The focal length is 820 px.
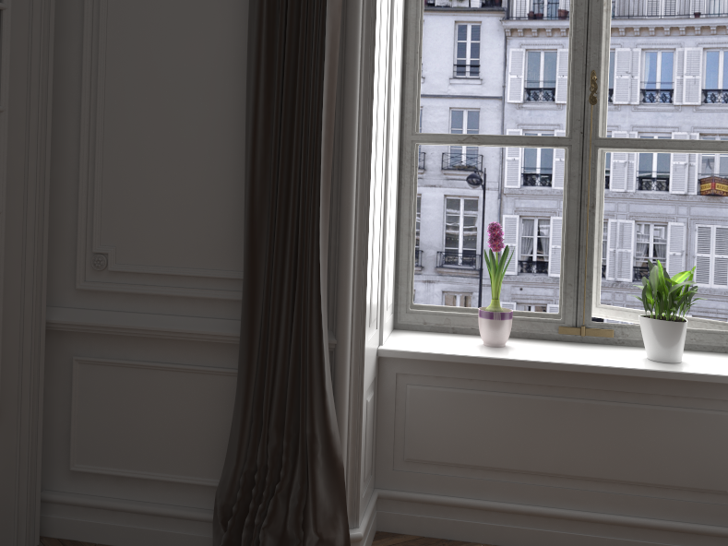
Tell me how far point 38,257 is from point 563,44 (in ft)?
14.4

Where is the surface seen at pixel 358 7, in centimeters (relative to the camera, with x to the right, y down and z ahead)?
(-2, -86, 258)

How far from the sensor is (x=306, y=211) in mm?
2615

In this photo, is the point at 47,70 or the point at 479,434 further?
the point at 479,434

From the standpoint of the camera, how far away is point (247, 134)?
8.76 ft

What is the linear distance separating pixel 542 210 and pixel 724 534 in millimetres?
3400

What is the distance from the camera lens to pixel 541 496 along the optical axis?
308cm

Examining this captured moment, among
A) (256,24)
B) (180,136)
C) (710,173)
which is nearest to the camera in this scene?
(256,24)

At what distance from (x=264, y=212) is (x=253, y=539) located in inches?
40.3

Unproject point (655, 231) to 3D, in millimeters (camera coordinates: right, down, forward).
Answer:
(2095, -301, 5947)

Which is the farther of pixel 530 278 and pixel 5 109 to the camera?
pixel 530 278

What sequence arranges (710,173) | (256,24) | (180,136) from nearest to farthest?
(256,24) → (180,136) → (710,173)

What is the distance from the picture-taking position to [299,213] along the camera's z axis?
2.67 metres

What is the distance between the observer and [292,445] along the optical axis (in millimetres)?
2721

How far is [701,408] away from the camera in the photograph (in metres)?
2.96

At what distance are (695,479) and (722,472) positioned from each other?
94mm

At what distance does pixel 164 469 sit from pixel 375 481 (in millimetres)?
785

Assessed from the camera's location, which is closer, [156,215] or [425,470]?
[156,215]

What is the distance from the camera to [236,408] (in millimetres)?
2751

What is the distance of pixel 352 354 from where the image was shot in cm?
274

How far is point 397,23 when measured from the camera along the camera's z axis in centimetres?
306

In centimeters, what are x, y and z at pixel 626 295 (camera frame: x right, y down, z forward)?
(190, 16, 604)

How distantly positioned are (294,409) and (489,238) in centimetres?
101
